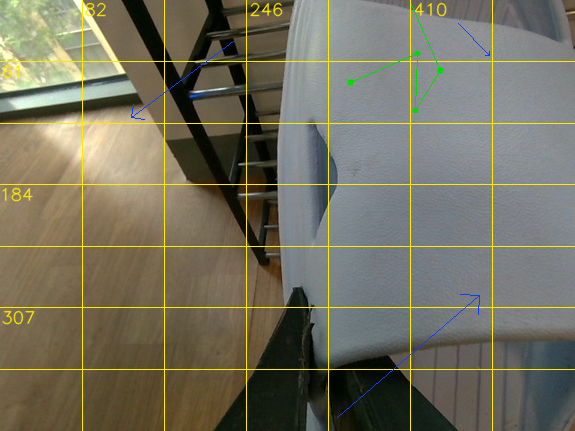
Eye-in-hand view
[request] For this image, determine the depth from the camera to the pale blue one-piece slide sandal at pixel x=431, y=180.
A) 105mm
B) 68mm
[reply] B
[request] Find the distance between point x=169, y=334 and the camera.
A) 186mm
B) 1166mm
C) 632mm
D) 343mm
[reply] C
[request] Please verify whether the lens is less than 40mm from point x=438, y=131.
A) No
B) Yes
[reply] A
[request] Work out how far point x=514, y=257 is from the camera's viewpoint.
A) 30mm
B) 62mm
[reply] B
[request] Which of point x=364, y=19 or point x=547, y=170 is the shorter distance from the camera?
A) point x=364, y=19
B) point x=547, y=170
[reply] B
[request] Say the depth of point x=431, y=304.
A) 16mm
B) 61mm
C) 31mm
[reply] B
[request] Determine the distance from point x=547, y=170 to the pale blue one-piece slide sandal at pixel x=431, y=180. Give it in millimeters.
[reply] 23mm.
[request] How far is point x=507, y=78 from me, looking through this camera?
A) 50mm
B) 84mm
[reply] B
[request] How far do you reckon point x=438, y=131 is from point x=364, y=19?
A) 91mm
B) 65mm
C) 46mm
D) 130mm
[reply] C
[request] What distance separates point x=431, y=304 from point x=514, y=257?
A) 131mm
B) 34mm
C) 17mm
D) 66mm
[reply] C
